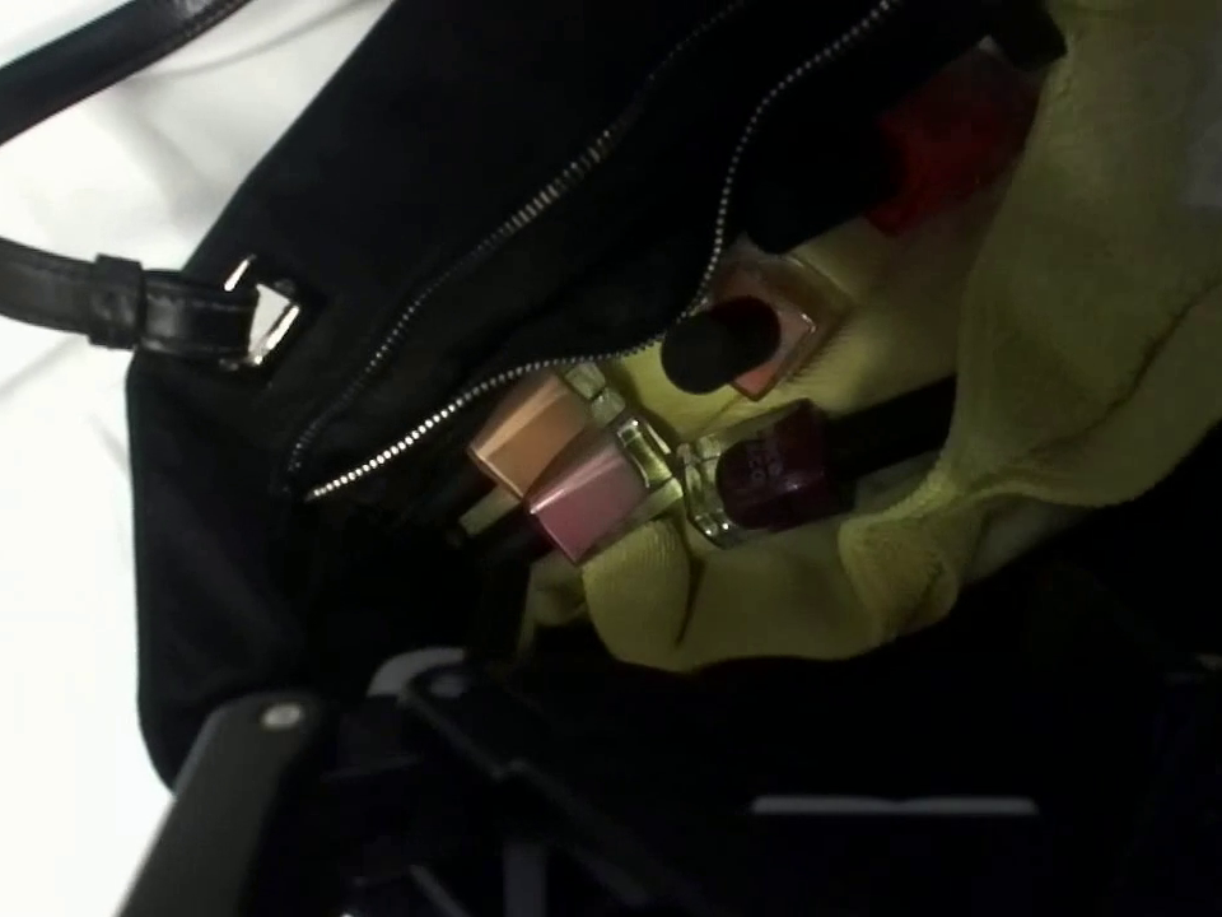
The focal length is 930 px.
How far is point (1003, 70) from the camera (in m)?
0.200
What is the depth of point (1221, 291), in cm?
18.4
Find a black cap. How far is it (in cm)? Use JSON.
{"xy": [721, 341], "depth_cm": 23.3}
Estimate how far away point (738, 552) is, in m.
0.273
